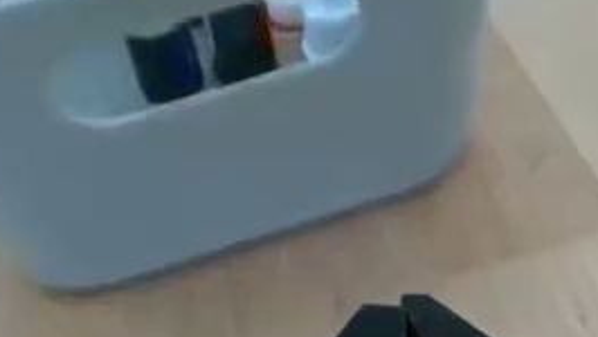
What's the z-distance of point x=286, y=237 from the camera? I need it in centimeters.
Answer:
I'd estimate 18.7 cm.
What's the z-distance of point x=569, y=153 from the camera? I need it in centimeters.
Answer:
I'd estimate 19.1 cm.
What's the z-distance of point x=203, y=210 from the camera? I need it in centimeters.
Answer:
I'd estimate 17.3 cm.
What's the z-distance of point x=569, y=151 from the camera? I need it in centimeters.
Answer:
I'd estimate 19.2 cm.
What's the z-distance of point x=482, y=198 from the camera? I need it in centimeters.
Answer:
I'd estimate 18.6 cm.
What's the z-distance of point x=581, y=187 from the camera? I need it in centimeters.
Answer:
I'd estimate 18.3 cm.
